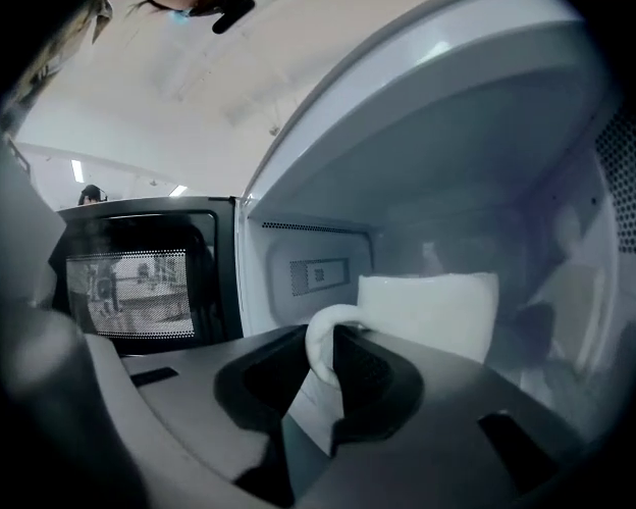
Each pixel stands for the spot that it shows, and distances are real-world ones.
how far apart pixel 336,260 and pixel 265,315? Roughly 16.5 centimeters.
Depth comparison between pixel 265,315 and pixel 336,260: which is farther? pixel 336,260
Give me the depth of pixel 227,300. It's about 16.7 centimeters away.
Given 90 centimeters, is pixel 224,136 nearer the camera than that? No
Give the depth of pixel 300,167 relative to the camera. About 8.6 centimeters from the camera.
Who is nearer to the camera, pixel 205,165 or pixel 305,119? It looks like pixel 305,119 is nearer.
